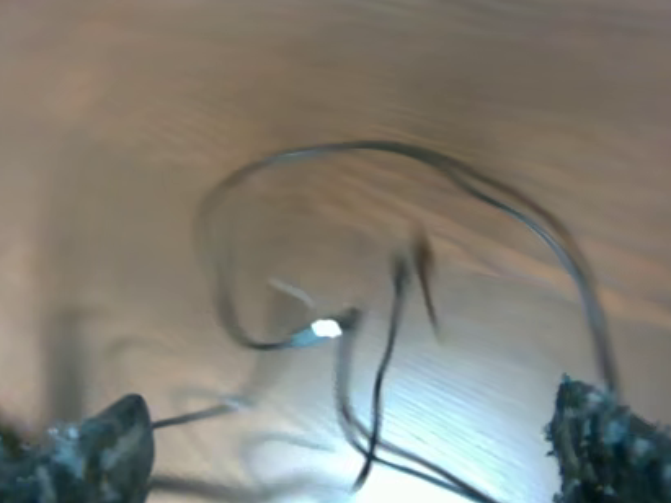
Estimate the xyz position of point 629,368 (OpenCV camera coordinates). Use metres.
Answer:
(0.193, 0.077, 0.344)

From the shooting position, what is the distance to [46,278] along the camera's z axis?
2.196 ft

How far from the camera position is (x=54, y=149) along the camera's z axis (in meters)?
0.701

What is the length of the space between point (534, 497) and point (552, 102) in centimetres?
28.3

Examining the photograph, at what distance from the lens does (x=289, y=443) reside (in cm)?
46.2

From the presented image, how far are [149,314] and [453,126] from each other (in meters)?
0.368

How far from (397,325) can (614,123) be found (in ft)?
0.713

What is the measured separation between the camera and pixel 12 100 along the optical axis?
2.535 feet

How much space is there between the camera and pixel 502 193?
1.318 ft

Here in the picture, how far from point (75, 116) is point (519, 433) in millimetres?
639

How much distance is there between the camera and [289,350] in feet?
1.559

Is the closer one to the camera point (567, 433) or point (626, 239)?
point (567, 433)

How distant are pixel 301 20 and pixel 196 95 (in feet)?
0.470

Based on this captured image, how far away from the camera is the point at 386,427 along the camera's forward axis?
42.1 centimetres

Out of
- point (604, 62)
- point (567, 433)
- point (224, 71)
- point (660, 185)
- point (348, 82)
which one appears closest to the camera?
point (567, 433)

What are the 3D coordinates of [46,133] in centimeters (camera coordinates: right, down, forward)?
(-39.1, -16.0, 71.5)

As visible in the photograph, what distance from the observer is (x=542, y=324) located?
0.374 metres

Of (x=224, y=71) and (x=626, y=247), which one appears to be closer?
(x=626, y=247)

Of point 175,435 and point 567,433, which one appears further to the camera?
point 175,435

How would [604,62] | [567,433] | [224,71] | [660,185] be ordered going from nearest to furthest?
[567,433] < [660,185] < [604,62] < [224,71]

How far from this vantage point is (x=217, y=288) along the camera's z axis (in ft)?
1.729

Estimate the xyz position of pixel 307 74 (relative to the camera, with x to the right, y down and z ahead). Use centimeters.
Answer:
(-2.6, -17.0, 50.8)

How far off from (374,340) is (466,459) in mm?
113
